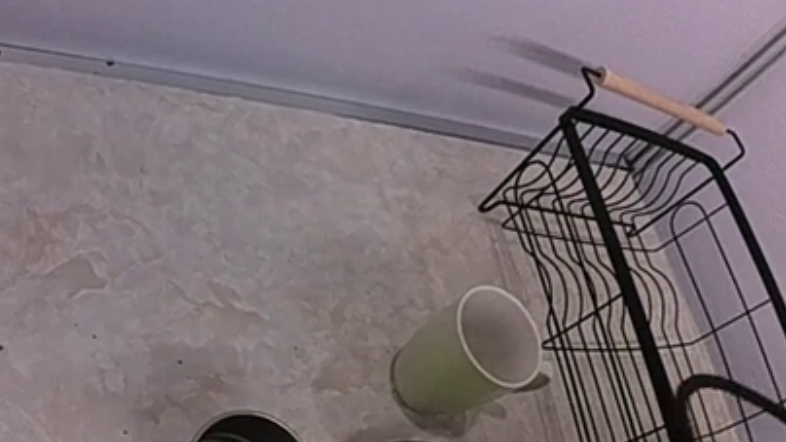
- On which side should I place a label so it sits over the rack seen at (679, 324), right or left?
- Right.
- Does dragging the rack seen at (679, 324) leftward take it away from the middle of the image?
- No.
